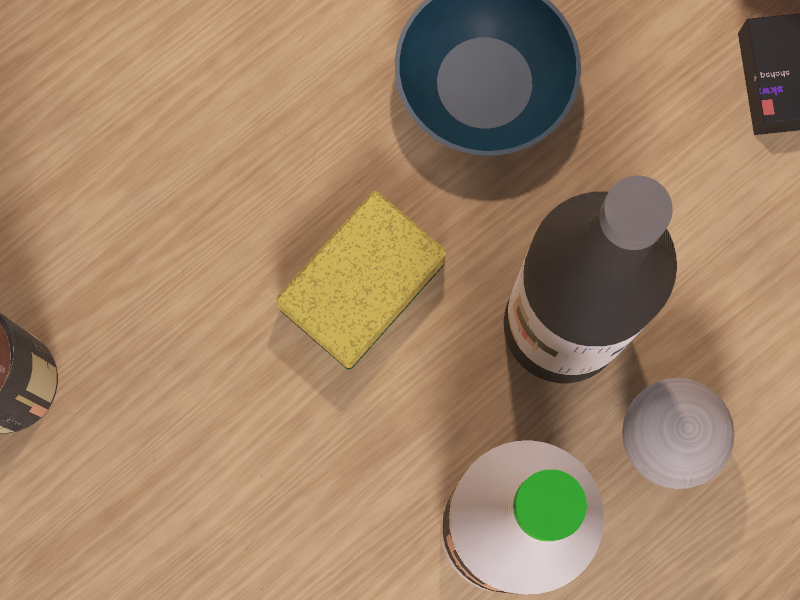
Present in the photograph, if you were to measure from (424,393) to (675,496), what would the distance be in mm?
168

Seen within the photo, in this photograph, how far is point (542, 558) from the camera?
714mm

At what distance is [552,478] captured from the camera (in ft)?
2.116

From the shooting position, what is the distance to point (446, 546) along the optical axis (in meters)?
0.879

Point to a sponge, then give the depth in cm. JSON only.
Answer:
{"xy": [361, 280], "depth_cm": 93.2}

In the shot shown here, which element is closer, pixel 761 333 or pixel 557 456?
pixel 557 456

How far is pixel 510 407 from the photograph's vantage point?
3.126ft

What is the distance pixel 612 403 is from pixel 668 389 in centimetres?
6.0

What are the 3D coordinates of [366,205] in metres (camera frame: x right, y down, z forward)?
(-0.021, -0.059, 0.941)

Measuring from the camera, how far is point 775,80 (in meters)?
0.964

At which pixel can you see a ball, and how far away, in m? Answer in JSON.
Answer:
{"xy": [678, 433], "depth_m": 0.884}

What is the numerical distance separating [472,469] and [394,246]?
0.219 m

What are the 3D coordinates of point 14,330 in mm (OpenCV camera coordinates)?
(-218, 17, 857)

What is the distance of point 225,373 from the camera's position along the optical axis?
0.956 meters

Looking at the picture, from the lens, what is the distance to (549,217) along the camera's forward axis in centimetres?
77.9

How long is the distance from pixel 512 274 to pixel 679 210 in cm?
11.6

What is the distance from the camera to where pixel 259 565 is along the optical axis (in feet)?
3.065

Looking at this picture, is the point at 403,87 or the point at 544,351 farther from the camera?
the point at 403,87
